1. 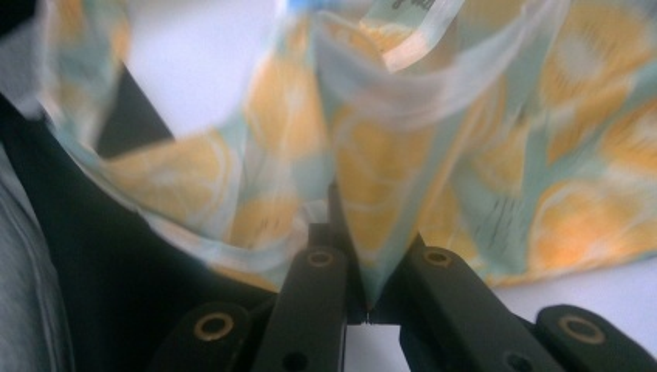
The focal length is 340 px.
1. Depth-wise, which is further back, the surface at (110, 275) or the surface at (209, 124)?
surface at (209, 124)
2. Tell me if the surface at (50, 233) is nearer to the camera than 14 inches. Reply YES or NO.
YES
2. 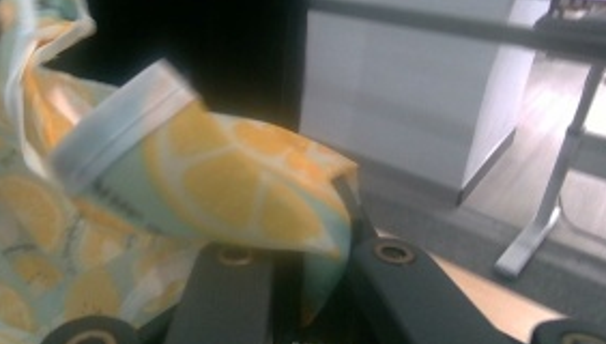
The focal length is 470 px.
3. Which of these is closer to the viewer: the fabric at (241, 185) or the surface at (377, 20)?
fabric at (241, 185)
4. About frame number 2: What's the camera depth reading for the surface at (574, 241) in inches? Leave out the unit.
69
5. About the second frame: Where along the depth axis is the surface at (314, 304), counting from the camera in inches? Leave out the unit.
3
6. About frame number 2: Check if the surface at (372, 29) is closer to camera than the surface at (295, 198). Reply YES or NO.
NO
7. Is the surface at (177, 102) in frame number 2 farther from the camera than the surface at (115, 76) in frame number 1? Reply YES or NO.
NO
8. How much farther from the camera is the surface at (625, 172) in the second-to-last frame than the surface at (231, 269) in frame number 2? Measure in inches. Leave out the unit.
2
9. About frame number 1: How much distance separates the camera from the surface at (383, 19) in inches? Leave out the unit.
7
